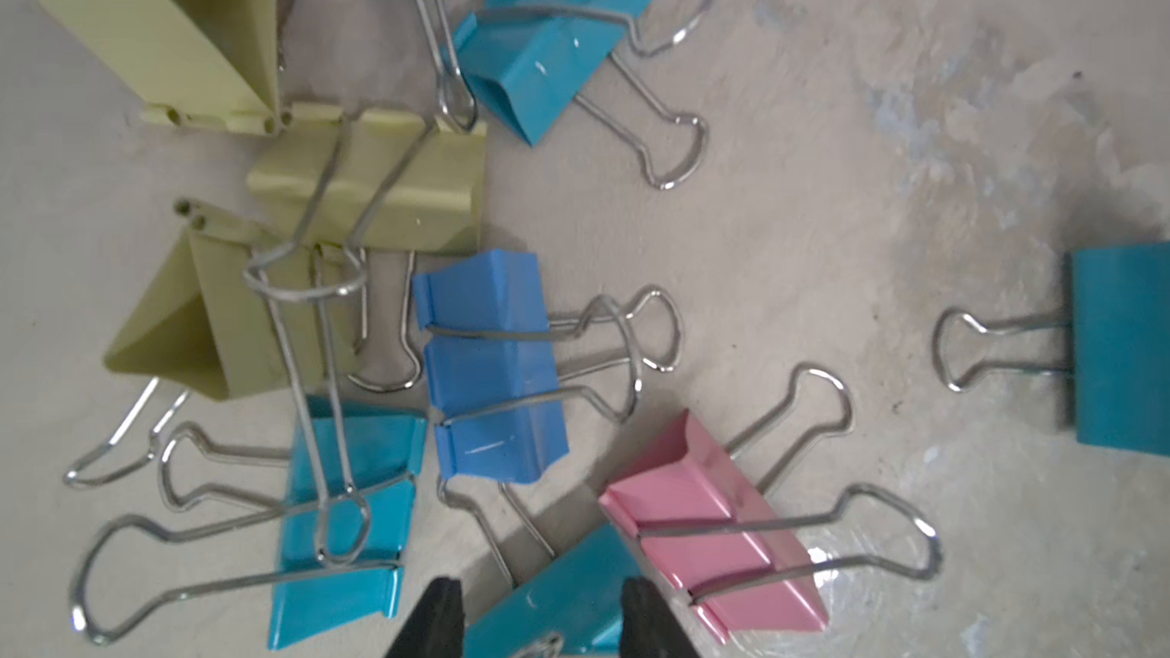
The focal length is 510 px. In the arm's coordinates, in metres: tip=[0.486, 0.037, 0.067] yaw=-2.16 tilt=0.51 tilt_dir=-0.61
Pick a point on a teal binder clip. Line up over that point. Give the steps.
Teal binder clip: pixel (1146, 323)
Spot straight below the gripper: (541, 518)
Error right in the image ≈ 0.153 m
Error up in the image ≈ 0.052 m
Image right, in the arm's axes = (cos(yaw), sin(yaw)) = (cos(-2.16), sin(-2.16)) = (-0.556, -0.831)
Image up, in the arm's axes = (-sin(yaw), cos(yaw)) = (0.831, -0.556)
Move = error right · image right + error up · image up = 0.153 · (-0.556, -0.831) + 0.052 · (0.831, -0.556) = (-0.042, -0.156) m
Target = tip + move = (0.486, 0.037) + (-0.042, -0.156) = (0.444, -0.119) m
Length of the move = √((-0.042)² + (-0.156)²) = 0.162 m
Lined up already (within 0.02 m)? 0.162 ≥ 0.02, so no
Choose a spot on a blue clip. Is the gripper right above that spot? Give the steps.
Blue clip: pixel (323, 602)
Spot straight below the gripper: (541, 518)
Error right in the image ≈ -0.054 m
Error up in the image ≈ -0.013 m
Image right, in the arm's axes = (cos(yaw), sin(yaw)) = (cos(-2.16), sin(-2.16)) = (-0.556, -0.831)
Image up, in the arm's axes = (-sin(yaw), cos(yaw)) = (0.831, -0.556)
Move = error right · image right + error up · image up = -0.054 · (-0.556, -0.831) + (-0.013) · (0.831, -0.556) = (0.019, 0.052) m
Target = tip + move = (0.486, 0.037) + (0.019, 0.052) = (0.505, 0.089) m
Length of the move = √(0.019² + 0.052²) = 0.055 m
Lined up (within 0.02 m)? 0.055 ≥ 0.02, so no
